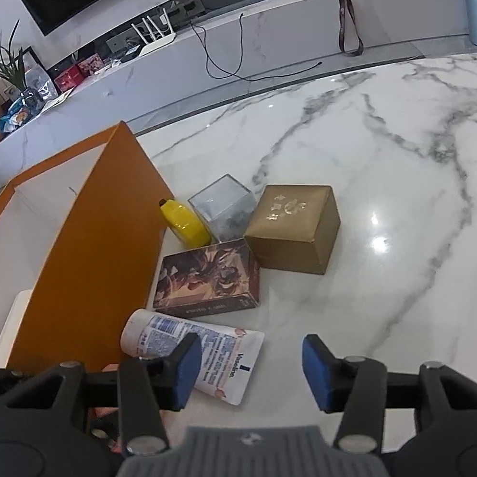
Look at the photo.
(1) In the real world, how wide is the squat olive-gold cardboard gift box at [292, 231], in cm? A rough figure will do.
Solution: 7 cm
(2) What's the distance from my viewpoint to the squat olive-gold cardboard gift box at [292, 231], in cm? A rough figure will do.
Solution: 26 cm
